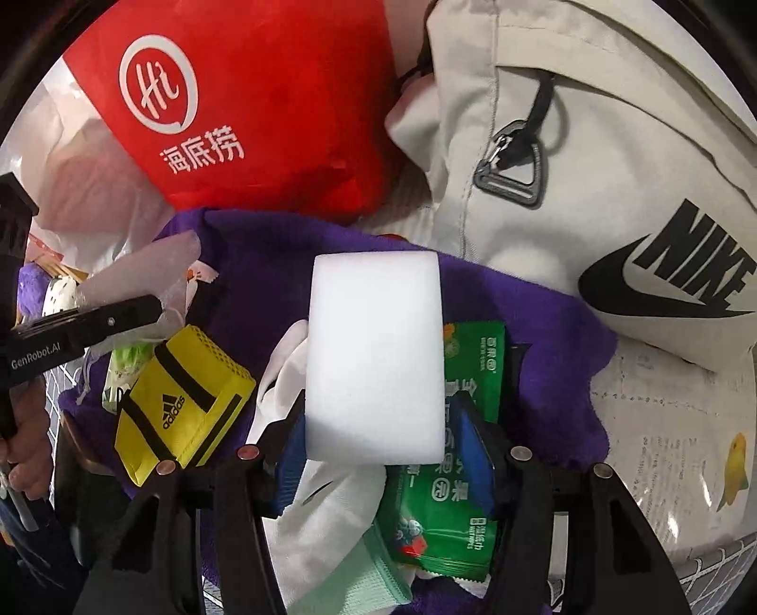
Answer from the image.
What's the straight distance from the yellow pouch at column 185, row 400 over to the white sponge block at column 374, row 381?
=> 0.121 m
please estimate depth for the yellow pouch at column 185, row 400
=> 0.138 m
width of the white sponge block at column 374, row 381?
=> 0.051 m
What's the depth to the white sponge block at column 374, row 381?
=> 0.103 m
